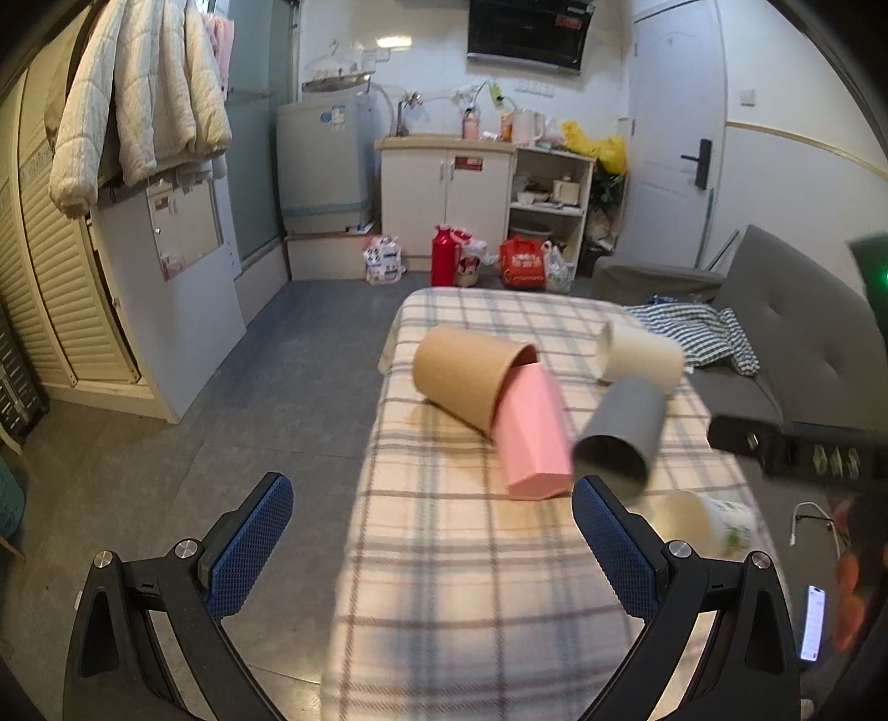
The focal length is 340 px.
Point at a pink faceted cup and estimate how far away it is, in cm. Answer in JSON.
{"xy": [532, 438], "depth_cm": 23.5}
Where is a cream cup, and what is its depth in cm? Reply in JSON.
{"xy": [638, 358], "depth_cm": 31.9}
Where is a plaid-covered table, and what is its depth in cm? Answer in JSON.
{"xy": [444, 583], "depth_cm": 19.7}
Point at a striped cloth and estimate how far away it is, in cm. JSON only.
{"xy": [700, 333], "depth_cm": 77.4}
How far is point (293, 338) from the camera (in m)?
1.383
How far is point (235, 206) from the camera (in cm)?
123.1
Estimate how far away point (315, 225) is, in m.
1.686
